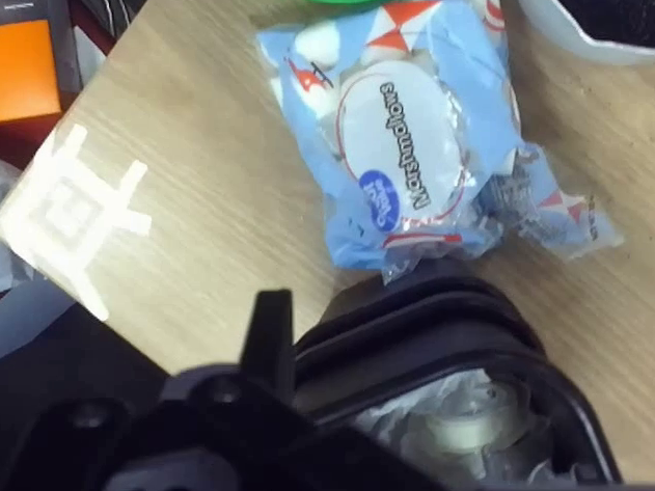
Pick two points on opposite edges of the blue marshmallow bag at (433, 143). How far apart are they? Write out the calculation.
Actual span ≈ 16.1 cm
Edges: (378, 7), (479, 254)
Span in pixels = √((479 − 378)² + (254 − 7)²) = 267 px
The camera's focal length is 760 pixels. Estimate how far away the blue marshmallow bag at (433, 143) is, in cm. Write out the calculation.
Distance from the camera = focal length × actual span / span in pixels = 760 × 16.1 / 267 = 45.8 cm
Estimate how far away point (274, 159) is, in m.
0.53
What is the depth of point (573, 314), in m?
0.53
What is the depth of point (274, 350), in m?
0.13
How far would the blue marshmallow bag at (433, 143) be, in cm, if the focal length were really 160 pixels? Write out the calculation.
Distance from the camera = focal length × actual span / span in pixels = 160 × 16.1 / 267 = 9.6 cm
